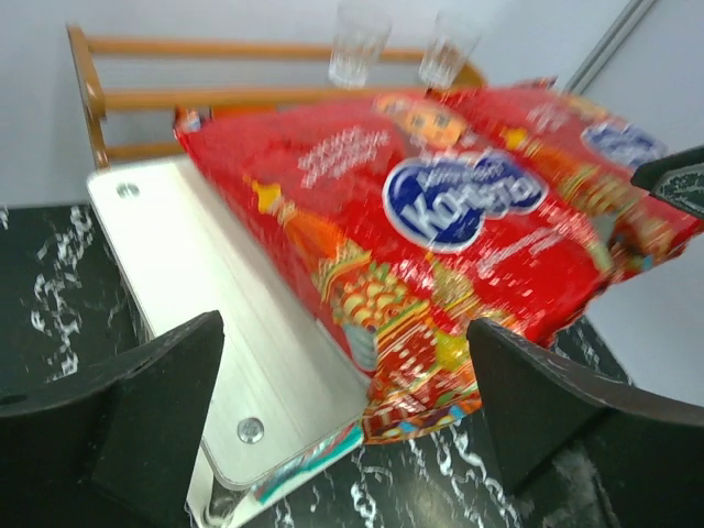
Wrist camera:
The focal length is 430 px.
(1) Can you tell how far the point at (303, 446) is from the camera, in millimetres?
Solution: 199 millimetres
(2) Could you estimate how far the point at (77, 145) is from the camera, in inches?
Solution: 22.1 inches
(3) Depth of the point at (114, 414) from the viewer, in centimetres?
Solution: 7.7 centimetres
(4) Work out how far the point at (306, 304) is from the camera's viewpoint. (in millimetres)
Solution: 224 millimetres
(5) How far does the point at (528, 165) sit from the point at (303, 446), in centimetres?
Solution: 25.9 centimetres
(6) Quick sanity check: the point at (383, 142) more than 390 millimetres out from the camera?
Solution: no
